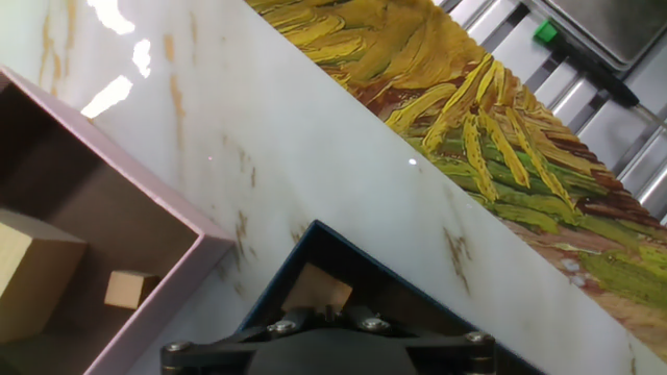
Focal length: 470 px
**What distance separates the navy box seen at (x=360, y=259) from the camera (meters)?**
0.293 m

**If I'm looking through this camera, how far away is the small wooden block seen at (x=319, y=290) (meters)?**
0.290 m

**camera to the surface at (x=196, y=172) distance pls
In meters, please.**
0.310 m

